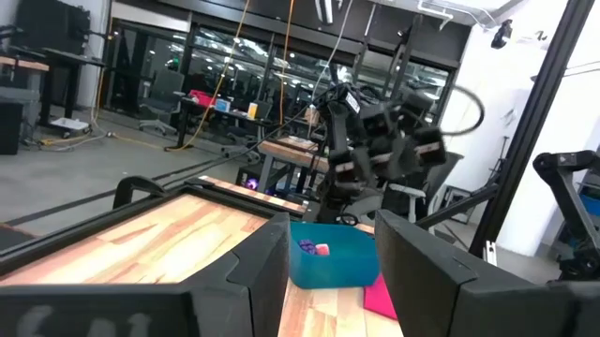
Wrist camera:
Tell me which of point x=113, y=58 and point x=192, y=202 sits nearer to the lens. -> point x=192, y=202
What's the camera's distance to point x=104, y=109? -> 15.4 ft
What's the camera depth reading for point x=119, y=75? -> 15.1 ft
Report the point-to-point distance between point x=582, y=139 and point x=119, y=75. -> 20.4 ft
Need depth of point x=582, y=139 from the camera. -> 11.3 ft
need distance point x=192, y=202 to point x=212, y=36 -> 14.3 ft
What is the depth value of point x=212, y=36? -> 14.5 ft
